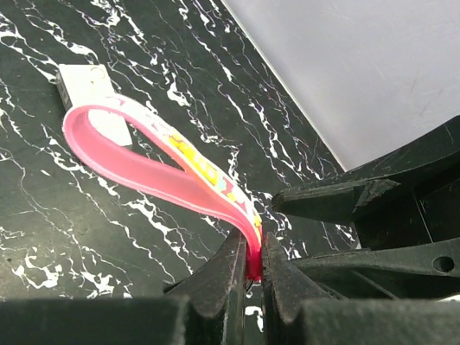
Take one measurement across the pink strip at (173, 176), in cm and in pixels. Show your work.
Physical size ≈ 7.4 cm
Edges: (75, 107), (260, 237)
Apparent size = √((260 - 75)² + (237 - 107)²) = 226 px
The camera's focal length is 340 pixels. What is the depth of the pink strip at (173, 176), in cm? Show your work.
Depth = focal length × physical size / apparent size = 340 × 7.4 / 226 = 11.1 cm
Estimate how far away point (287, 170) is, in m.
0.619
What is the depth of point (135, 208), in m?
0.427
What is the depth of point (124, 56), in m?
0.484
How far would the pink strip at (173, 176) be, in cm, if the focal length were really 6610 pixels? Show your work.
Depth = focal length × physical size / apparent size = 6610 × 7.4 / 226 = 216.4 cm
